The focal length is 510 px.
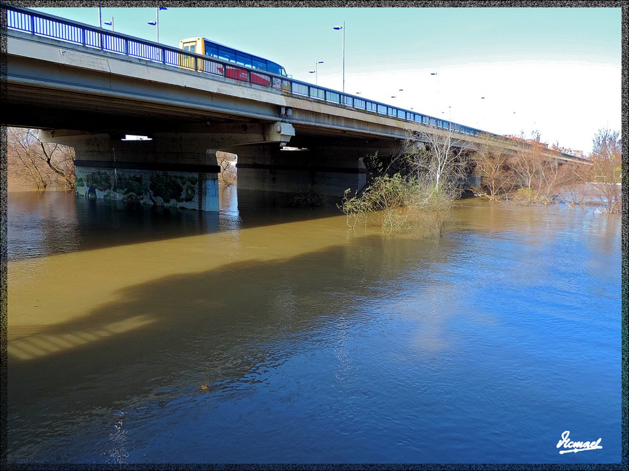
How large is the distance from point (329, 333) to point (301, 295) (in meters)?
2.65

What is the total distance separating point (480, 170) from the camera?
39344 millimetres

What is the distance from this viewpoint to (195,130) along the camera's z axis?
26.6 m

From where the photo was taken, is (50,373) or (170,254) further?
(170,254)

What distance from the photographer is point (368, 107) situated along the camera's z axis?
28594 millimetres

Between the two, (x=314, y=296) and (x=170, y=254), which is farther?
(x=170, y=254)

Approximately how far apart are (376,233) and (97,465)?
1720 centimetres

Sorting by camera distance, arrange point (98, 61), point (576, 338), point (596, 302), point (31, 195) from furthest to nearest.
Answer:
point (31, 195), point (98, 61), point (596, 302), point (576, 338)

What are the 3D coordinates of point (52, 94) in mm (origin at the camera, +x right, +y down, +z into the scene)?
(-8322, -4498, 16078)

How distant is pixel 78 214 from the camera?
84.8 ft

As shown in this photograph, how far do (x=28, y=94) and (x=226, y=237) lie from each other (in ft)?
27.4

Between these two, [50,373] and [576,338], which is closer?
[50,373]

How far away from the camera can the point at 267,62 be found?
2973cm

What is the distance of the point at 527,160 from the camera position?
3812 centimetres

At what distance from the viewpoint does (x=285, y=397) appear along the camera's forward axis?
22.8 ft

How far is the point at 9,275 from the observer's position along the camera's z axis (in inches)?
519

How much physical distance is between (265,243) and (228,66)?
22.1 feet

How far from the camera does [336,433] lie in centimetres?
600

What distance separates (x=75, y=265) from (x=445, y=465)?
40.6 feet

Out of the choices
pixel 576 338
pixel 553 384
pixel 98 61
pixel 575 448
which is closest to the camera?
pixel 575 448

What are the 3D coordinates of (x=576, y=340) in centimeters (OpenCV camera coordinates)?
(478, 192, 924)

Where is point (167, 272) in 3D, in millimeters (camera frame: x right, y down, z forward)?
(-4043, 1026, 13969)

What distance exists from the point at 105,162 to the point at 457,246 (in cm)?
2379
